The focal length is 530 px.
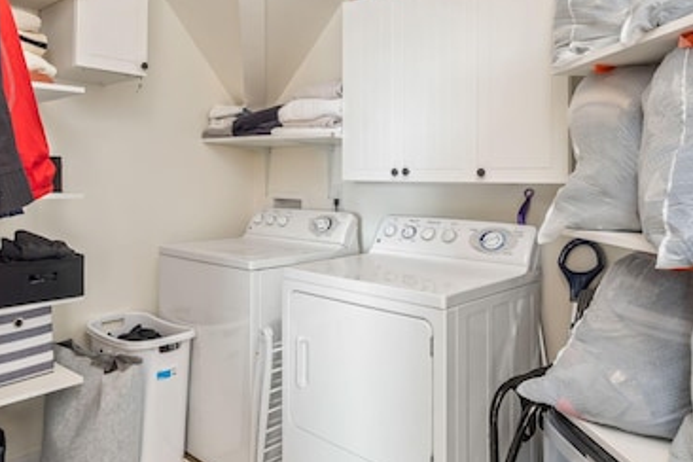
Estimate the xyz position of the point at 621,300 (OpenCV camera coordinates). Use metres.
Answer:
(0.60, 0.14, 1.28)

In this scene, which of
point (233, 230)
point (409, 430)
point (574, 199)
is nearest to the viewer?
point (574, 199)

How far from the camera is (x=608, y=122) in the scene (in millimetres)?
1246

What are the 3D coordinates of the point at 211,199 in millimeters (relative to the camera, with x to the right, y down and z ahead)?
(-767, -181, 2857)

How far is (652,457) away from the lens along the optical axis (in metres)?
1.17

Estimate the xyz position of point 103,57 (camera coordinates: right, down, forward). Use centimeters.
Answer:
(-94, -66, 186)

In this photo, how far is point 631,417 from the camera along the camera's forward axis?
1.23 m

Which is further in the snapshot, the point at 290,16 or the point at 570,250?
the point at 290,16

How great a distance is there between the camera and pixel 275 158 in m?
3.00

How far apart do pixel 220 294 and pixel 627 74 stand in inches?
65.9

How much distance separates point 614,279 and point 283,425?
53.4 inches

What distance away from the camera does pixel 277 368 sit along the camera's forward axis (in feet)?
7.23

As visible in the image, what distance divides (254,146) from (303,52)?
2.02 feet

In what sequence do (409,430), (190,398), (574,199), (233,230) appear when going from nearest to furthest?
(574,199), (409,430), (190,398), (233,230)

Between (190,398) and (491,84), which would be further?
(190,398)

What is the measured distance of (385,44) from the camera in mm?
2072

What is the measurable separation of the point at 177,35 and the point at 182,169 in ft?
2.32

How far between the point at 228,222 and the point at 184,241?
0.31 meters

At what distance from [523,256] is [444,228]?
34cm

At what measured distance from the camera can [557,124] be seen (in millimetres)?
1734

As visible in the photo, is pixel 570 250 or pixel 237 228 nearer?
pixel 570 250

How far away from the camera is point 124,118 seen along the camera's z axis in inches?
94.9

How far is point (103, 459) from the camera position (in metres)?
2.02
